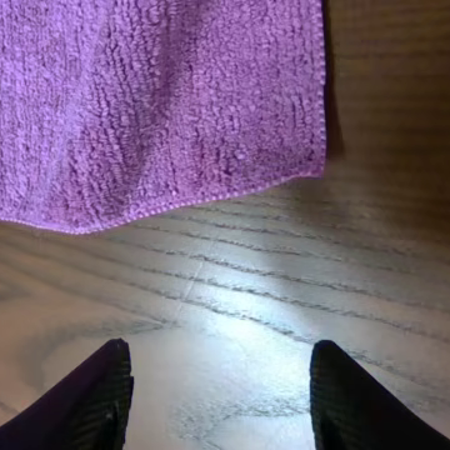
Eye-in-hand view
What lateral correction lines the TCP up with the cloth at (69, 116) in cm? Left: 5.9cm.
Which way, up or down in its own camera frame, should the end effector shift to point directly at the cloth at (69, 116)? Up.
How far away does the cloth at (69, 116) sit from the point where this was shot in cm? 16.0cm.
